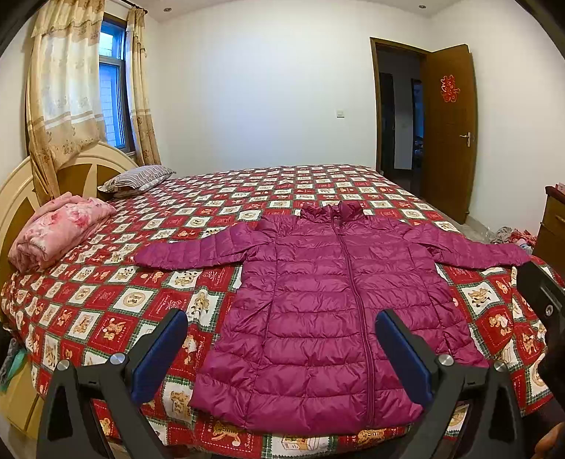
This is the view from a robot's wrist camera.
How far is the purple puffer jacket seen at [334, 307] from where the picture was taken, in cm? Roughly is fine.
roughly 38 cm
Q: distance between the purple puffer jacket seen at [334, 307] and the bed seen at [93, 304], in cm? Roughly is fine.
roughly 55 cm
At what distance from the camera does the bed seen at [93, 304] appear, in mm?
roughly 387 mm
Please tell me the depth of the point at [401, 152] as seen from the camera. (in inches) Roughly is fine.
roughly 143 in
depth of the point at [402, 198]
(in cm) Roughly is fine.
roughly 90 cm
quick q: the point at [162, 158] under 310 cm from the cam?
yes
